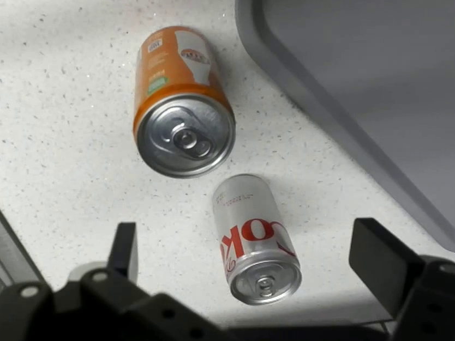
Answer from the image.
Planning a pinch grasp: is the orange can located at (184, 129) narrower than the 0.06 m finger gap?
yep
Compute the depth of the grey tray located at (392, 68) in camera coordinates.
0.303 m
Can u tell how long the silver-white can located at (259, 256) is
0.113 m
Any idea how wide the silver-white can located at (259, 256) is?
0.054 m
